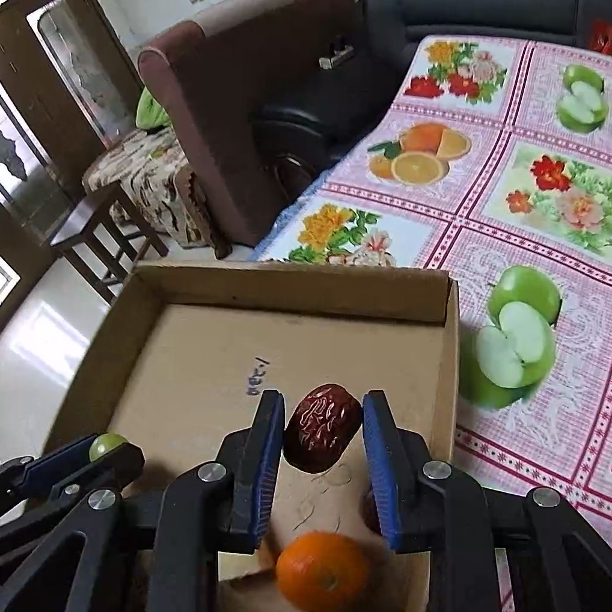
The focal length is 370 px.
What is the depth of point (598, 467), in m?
0.121
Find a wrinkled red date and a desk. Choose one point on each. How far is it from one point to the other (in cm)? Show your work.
Wrinkled red date: at (323, 427), depth ≈ 11.6 cm
Desk: at (611, 229), depth ≈ 18.4 cm
Difference across the image ≈ 21.1 cm
Depth difference = 18.4 - 11.6 = 6.8 cm
Straight-line distance = √(difference across the image² + depth difference²) = √(21.1² + 6.8²) = 22.2 cm
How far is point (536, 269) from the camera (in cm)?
18.9
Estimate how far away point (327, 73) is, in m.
1.140
